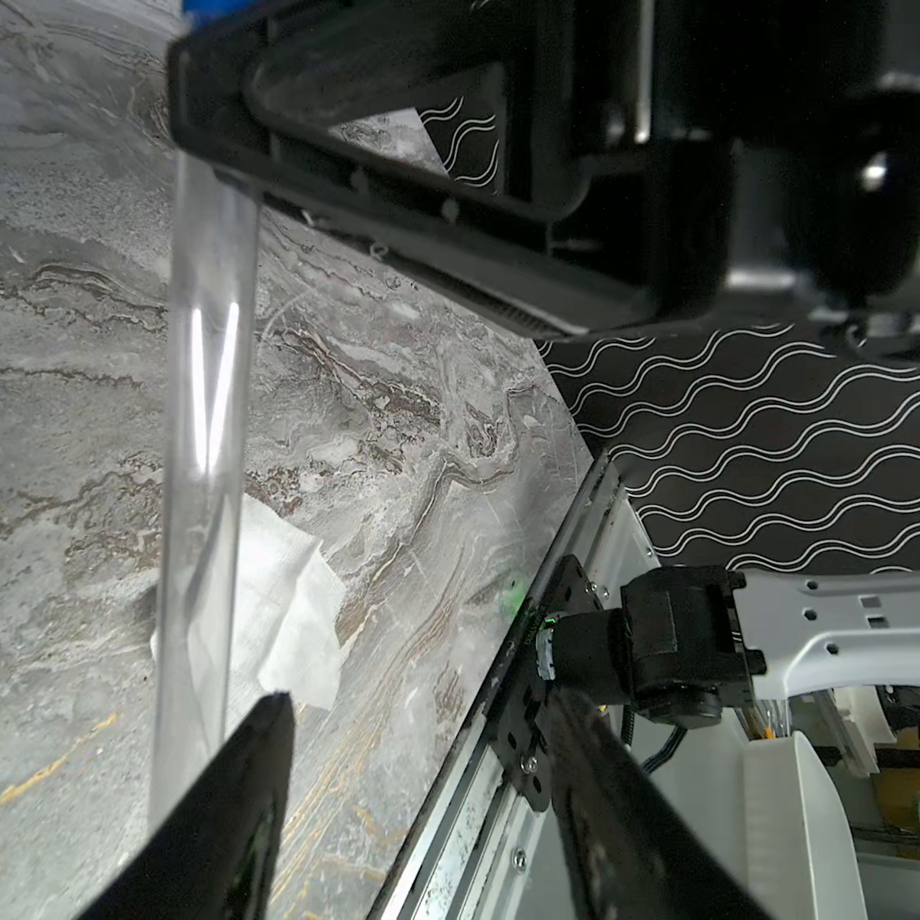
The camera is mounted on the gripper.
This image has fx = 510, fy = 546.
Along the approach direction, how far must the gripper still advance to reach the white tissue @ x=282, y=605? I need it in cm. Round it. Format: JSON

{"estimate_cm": 14}

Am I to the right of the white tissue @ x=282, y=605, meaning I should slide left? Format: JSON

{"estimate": true}

